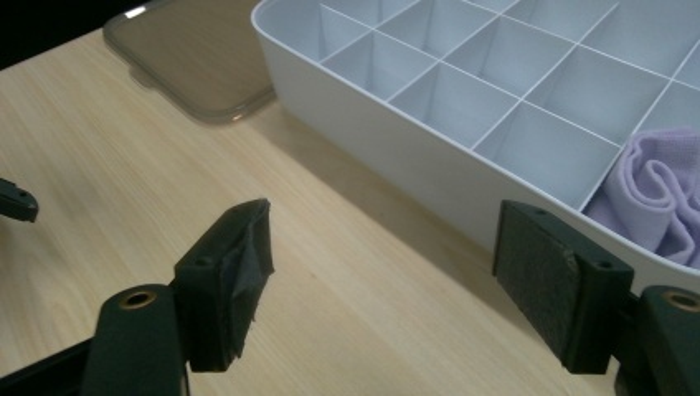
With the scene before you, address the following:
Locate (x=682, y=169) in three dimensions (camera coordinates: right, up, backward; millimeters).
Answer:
(161, 14, -172)

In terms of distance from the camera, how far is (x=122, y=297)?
64 mm

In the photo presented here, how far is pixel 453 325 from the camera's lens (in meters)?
0.201

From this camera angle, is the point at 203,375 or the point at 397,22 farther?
the point at 397,22

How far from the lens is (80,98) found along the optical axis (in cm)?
32.7

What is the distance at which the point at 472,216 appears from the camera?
203 mm

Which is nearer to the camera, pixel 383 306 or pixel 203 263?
pixel 203 263

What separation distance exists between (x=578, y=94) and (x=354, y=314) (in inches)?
9.15

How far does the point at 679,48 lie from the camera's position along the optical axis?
0.885 ft

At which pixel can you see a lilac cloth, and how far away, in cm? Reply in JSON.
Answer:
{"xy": [656, 193], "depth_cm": 16.3}

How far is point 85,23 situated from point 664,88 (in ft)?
2.028

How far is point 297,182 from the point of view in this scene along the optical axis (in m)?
0.263

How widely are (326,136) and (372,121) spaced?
0.069 meters

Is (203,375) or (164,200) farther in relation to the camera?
(164,200)

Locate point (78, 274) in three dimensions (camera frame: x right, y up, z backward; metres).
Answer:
(-0.173, -0.049, -0.228)

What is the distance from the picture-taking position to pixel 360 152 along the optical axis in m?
0.249

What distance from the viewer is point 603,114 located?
26.5 cm

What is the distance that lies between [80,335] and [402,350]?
18.5cm
